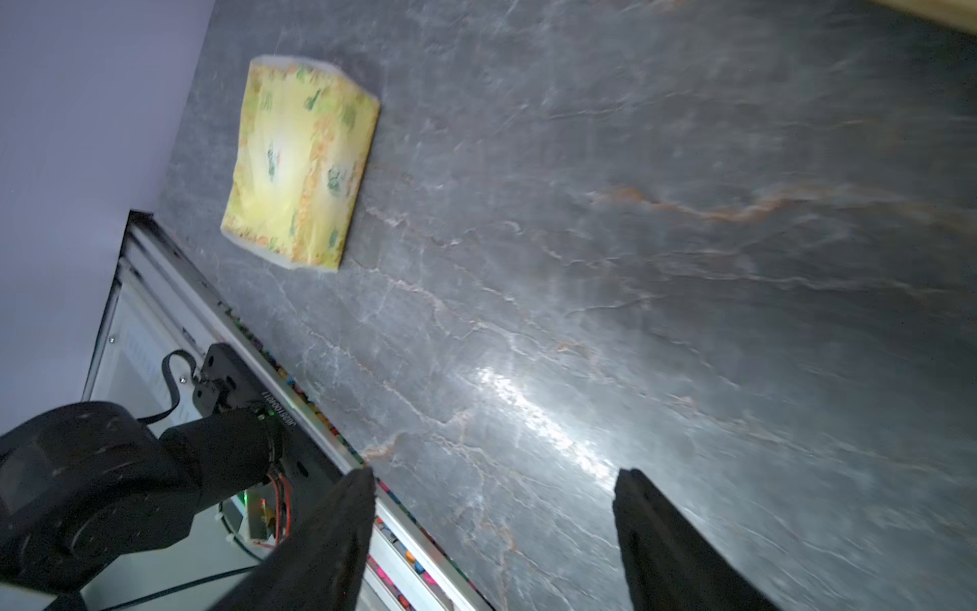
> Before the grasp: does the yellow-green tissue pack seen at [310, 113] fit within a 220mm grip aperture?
Yes.
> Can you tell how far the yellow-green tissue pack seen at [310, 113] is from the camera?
8.7in.
